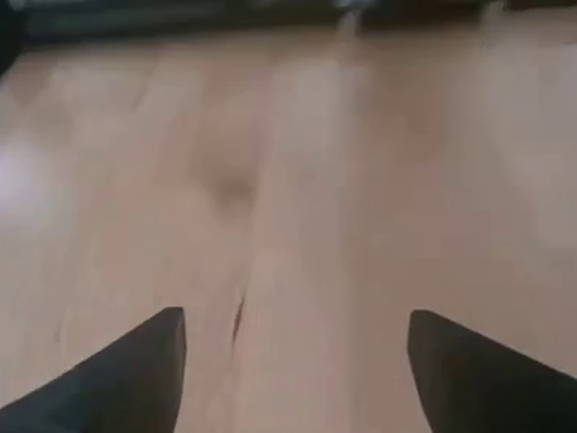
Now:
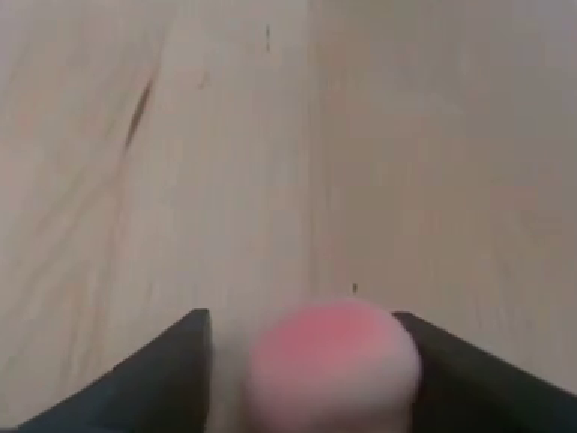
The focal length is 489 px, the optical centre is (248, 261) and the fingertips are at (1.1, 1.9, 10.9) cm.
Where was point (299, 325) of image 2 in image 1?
out of view
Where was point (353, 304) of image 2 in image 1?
out of view
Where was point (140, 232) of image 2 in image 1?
[248, 406]
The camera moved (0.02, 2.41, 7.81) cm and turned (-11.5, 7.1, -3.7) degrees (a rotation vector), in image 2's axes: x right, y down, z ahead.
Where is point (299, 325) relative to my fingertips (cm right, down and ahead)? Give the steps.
Same point in image 1: out of view, so can't triangulate
Estimated depth ≈ 8.7 cm
Right of the camera = (x - centre x) * depth / focal length = (299 - 248) * 8.7 / 489 = 0.9 cm
Down from the camera = (y - centre y) * depth / focal length = (325 - 261) * 8.7 / 489 = 1.1 cm
From the fingertips = (right, down, depth) - fingertips = (0.9, 1.1, 8.7) - (1.1, 1.9, 10.9) = (-0.2, -0.8, -2.2) cm
Is that point where the fingertips would close? maybe
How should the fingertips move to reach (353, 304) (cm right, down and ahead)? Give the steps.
Same point in image 1: out of view, so can't triangulate
Estimated depth ≈ 9.0 cm
Right of the camera = (x - centre x) * depth / focal length = (353 - 248) * 9.0 / 489 = 1.9 cm
Down from the camera = (y - centre y) * depth / focal length = (304 - 261) * 9.0 / 489 = 0.8 cm
From the fingertips = (right, down, depth) - fingertips = (1.9, 0.8, 9.0) - (1.1, 1.9, 10.9) = (0.8, -1.1, -1.9) cm
Is that point where the fingertips would close? maybe
